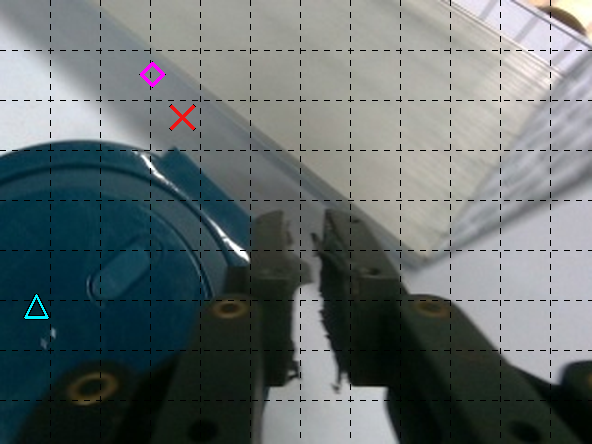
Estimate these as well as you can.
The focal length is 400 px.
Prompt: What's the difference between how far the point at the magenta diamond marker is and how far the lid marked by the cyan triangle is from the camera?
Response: 11.6 cm.

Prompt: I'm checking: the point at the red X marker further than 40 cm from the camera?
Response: No.

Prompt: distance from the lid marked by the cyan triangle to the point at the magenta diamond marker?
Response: 16.7 cm.

